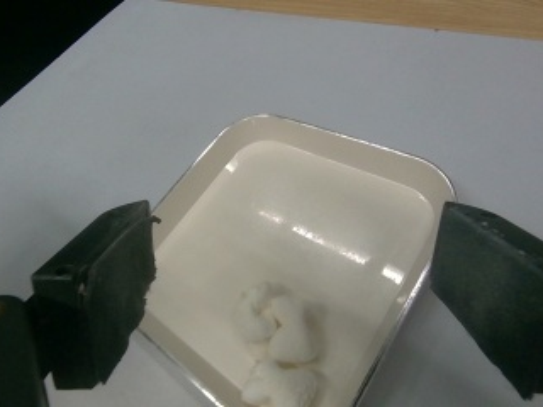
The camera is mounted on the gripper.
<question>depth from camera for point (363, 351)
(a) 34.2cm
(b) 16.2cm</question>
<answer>b</answer>
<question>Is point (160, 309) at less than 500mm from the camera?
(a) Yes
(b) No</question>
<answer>a</answer>
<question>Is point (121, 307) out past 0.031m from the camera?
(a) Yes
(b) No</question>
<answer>a</answer>
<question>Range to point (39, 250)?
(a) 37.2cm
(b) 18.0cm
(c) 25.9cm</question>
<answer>c</answer>
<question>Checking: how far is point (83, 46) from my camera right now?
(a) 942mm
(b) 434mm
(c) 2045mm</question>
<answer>b</answer>
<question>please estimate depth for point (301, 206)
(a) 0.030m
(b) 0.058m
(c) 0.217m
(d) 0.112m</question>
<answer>c</answer>
